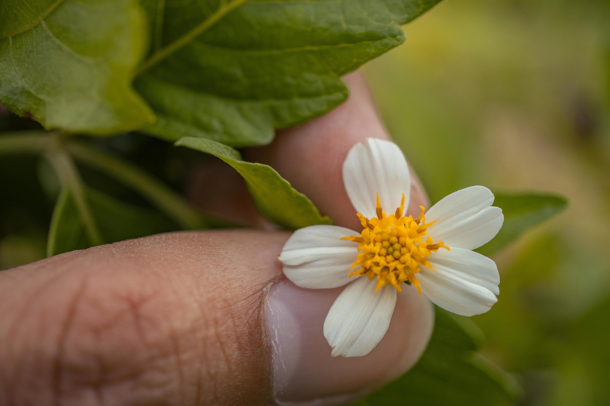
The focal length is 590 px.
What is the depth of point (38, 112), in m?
0.057
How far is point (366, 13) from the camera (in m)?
0.064
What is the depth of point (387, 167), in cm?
6.4
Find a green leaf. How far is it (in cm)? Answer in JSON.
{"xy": [265, 187], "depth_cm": 6.0}
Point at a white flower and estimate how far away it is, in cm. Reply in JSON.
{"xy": [394, 251], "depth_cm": 6.1}
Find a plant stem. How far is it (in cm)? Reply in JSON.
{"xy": [139, 184], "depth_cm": 8.2}
